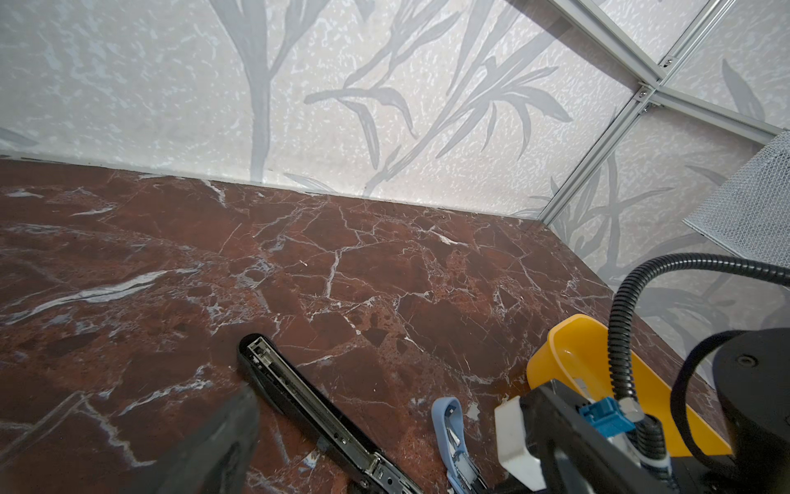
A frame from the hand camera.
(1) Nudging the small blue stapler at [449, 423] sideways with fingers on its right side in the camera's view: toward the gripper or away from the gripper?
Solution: Toward the gripper
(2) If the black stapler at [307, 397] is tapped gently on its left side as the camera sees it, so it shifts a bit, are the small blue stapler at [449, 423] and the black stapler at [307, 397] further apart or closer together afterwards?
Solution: Closer together
